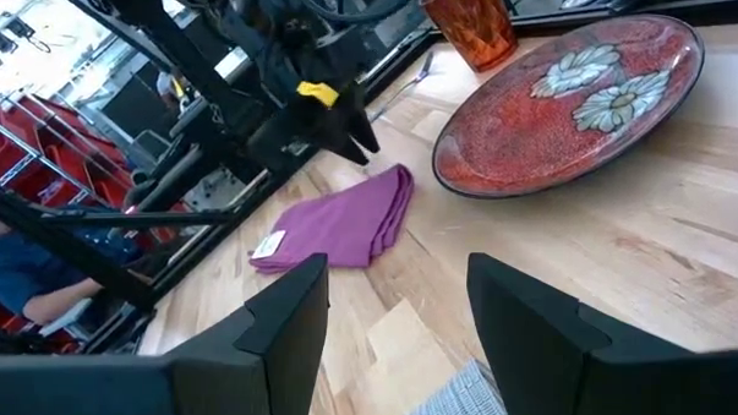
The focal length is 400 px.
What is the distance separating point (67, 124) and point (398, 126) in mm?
2913

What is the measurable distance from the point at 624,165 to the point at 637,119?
0.110ft

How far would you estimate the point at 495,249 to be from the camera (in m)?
0.297

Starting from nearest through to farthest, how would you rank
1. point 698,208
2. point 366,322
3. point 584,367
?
point 584,367
point 698,208
point 366,322

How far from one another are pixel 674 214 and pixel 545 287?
20.1cm

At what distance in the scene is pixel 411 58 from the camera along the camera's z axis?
30.40 inches

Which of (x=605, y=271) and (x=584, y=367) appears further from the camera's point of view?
(x=605, y=271)

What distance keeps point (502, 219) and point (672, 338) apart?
0.465 feet

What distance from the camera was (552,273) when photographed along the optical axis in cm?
25.1

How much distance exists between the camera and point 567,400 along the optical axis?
6.4 centimetres

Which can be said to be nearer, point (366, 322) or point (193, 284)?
point (366, 322)

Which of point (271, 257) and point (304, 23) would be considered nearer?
point (304, 23)

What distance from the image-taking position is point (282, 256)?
516 millimetres

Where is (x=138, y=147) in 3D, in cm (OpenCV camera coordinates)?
(-192.4, -50.1, 327.3)

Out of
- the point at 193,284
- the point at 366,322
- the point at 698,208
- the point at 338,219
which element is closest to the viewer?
the point at 698,208

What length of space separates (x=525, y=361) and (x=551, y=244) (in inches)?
8.34

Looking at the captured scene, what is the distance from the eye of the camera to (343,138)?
425mm

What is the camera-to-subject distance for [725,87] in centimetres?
26.3

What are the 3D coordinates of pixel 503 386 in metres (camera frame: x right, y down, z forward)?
(0.029, 0.039, 0.086)

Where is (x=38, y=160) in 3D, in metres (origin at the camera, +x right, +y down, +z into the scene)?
(-1.964, -0.276, 2.310)

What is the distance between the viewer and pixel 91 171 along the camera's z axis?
2.559 meters

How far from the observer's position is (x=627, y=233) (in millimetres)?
238

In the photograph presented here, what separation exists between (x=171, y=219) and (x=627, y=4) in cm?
74.2
